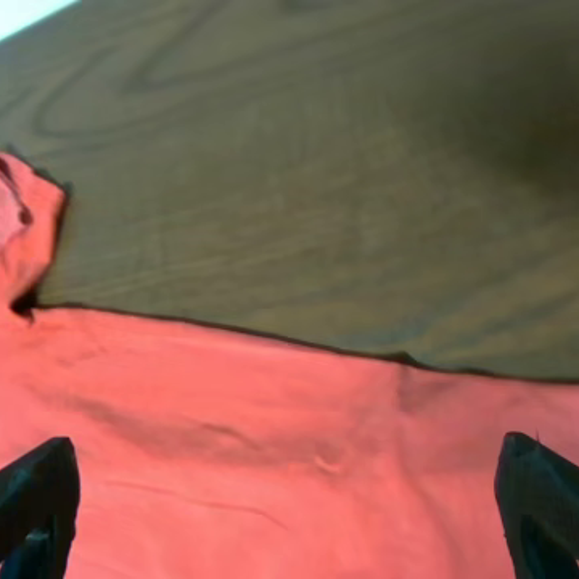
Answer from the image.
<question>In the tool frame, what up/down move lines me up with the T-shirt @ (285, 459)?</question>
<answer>5.9 in down</answer>
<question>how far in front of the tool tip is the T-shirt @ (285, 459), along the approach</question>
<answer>6.5 in</answer>
